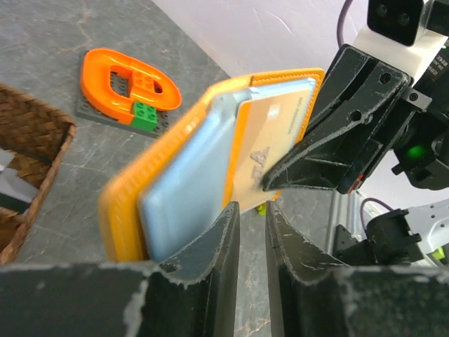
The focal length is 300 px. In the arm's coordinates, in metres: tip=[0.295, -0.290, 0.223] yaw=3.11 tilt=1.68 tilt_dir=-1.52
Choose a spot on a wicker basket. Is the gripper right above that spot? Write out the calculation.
Wicker basket: pixel (0, 116)
Going straight down, the gripper lands at: (110, 333)
Offset right in the picture ≈ -0.163 m
Offset up in the picture ≈ 0.133 m
Picture right, in the arm's axes = (cos(yaw), sin(yaw)) = (cos(3.11), sin(3.11)) = (-1.000, 0.032)
Picture up, in the arm's axes = (-sin(yaw), cos(yaw)) = (-0.032, -1.000)
Move = offset right × picture right + offset up × picture up = -0.163 × (-1.000, 0.032) + 0.133 × (-0.032, -1.000) = (0.159, -0.138) m
Goal = tip + move = (0.295, -0.290) + (0.159, -0.138) = (0.454, -0.428) m
Length of the move = √(0.159² + (-0.138)²) = 0.211 m
Lined up (within 0.02 m)? 0.211 ≥ 0.02, so no
